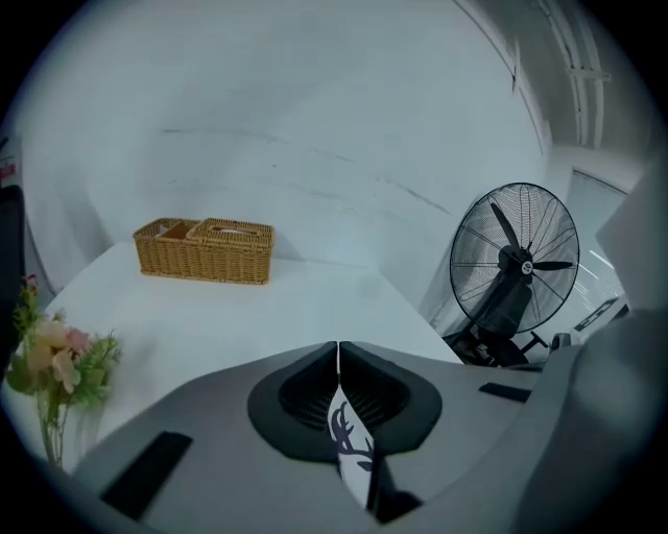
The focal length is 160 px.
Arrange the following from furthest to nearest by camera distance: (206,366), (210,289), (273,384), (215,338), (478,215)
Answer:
(478,215) > (210,289) > (215,338) > (206,366) > (273,384)

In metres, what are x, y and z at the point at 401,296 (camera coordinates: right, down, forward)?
(0.204, 0.093, 0.459)

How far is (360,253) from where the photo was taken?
1.750 feet

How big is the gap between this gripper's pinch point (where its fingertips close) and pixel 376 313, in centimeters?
26.7

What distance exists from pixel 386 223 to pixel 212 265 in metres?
0.496

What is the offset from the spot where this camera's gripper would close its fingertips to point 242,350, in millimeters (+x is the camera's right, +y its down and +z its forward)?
(-138, 66, 79)

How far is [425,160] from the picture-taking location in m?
0.412

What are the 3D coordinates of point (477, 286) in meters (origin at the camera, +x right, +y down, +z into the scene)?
(0.716, 0.099, 0.630)

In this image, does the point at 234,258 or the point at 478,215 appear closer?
the point at 234,258

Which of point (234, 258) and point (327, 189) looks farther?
point (327, 189)

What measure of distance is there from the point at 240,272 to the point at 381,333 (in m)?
0.314

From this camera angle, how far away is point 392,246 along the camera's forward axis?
1.831ft

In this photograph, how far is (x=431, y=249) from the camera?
0.630 meters

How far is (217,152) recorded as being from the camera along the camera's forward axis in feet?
0.879

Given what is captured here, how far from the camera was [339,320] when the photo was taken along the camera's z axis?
0.992 ft

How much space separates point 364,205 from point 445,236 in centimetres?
43.5

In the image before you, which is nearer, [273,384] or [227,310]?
[273,384]

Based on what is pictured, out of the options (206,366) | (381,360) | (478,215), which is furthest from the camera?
(478,215)

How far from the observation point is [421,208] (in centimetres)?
50.4

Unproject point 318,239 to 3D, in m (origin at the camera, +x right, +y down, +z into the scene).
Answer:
(-0.048, -0.082, 0.462)

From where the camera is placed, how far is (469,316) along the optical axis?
66.2 cm

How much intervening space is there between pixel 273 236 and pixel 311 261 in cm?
17.3

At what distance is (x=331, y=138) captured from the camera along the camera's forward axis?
326mm

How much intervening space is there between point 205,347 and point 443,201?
2.568 feet

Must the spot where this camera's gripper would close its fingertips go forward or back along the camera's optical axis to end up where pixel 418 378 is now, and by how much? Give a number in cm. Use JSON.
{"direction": "back", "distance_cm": 5.3}

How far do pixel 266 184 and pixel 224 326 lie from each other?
0.328 m

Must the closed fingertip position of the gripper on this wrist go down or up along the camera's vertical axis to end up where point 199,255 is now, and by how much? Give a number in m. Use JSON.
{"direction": "up", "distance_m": 0.076}
